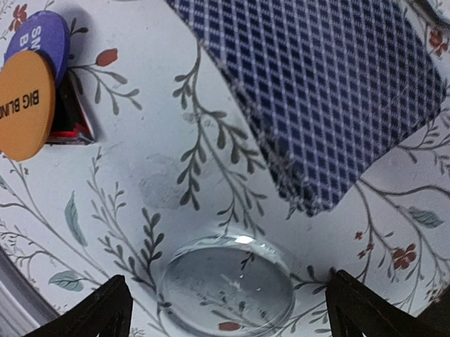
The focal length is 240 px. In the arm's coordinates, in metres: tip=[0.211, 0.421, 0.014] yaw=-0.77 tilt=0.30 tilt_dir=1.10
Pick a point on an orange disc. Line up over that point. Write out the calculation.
Orange disc: at (27, 84)
Where the gripper would land: (230, 284)
Offset right in the image ≈ -0.080 m
Offset up in the image ≈ 0.091 m
Image right, in the arm's axes = (cos(yaw), sin(yaw)) = (cos(-0.77), sin(-0.77)) = (0.718, -0.696)
Image up, in the arm's axes = (-sin(yaw), cos(yaw)) = (0.696, 0.718)
Move = offset right × image right + offset up × image up = -0.080 × (0.718, -0.696) + 0.091 × (0.696, 0.718) = (0.006, 0.121) m
Goal = tip + move = (0.211, 0.421) + (0.006, 0.121) = (0.217, 0.542) m
Length of the move = √(0.006² + 0.121²) = 0.121 m
Lined up before the move (within 0.02 m)? 0.121 ≥ 0.02, so no
